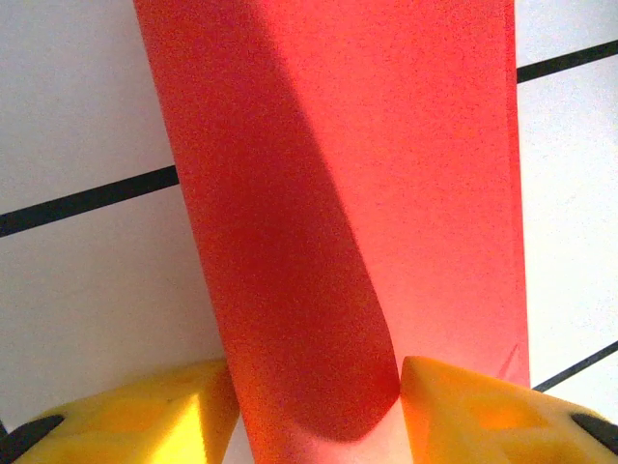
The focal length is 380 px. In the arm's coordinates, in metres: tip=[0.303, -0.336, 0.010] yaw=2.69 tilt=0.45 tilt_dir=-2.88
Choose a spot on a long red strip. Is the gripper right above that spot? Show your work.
Long red strip: at (342, 130)
Where the gripper would land: (312, 373)
Error right in the picture ≈ 0.007 m
Error up in the picture ≈ 0.058 m
Picture right, in the arm's axes = (cos(yaw), sin(yaw)) = (cos(2.69), sin(2.69)) = (-0.900, 0.436)
Picture up, in the arm's axes = (-sin(yaw), cos(yaw)) = (-0.436, -0.900)
Move = error right × picture right + error up × picture up = 0.007 × (-0.900, 0.436) + 0.058 × (-0.436, -0.900) = (-0.032, -0.049) m
Target = tip + move = (0.303, -0.336) + (-0.032, -0.049) = (0.271, -0.385) m
Length of the move = √((-0.032)² + (-0.049)²) = 0.059 m
Lined up (within 0.02 m)? 0.059 ≥ 0.02, so no
